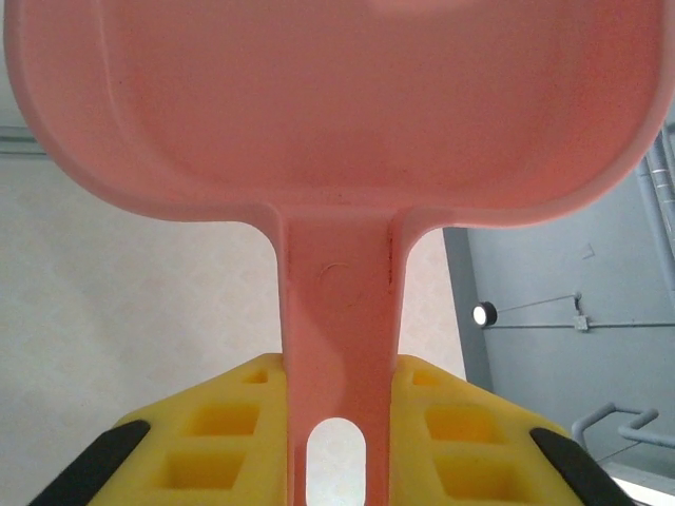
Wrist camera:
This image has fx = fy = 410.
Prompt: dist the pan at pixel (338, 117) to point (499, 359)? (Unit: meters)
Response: 2.573 m or so.

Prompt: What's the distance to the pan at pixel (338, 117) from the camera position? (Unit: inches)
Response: The pan at pixel (338, 117) sits about 4.5 in away.

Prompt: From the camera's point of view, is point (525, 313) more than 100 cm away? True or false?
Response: true

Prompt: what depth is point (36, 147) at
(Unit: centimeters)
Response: Estimated at 56.2 cm.

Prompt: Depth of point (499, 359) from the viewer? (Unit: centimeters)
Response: Close to 240.5 cm.

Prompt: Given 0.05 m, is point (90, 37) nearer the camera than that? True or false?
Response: false

